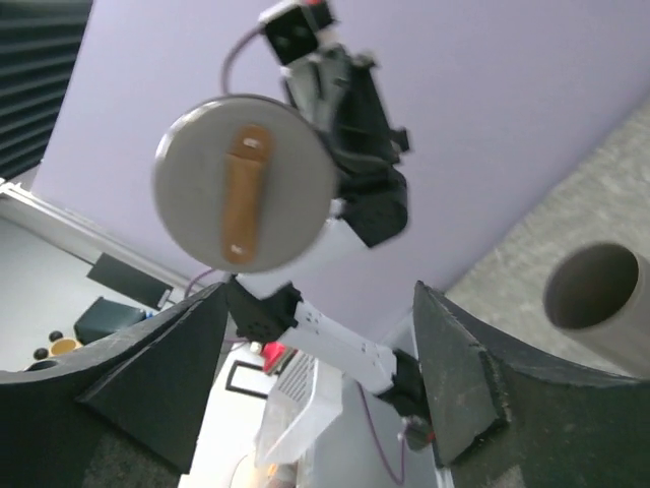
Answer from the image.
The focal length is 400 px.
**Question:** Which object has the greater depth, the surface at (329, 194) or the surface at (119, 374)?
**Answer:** Probably the surface at (329, 194).

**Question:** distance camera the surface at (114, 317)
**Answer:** The camera is 348.3 cm from the surface at (114, 317).

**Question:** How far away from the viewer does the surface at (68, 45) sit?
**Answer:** I'd say 248.6 cm.

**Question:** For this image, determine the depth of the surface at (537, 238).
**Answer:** Estimated at 73.0 cm.

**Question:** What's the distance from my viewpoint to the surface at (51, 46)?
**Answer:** Around 247.2 cm.

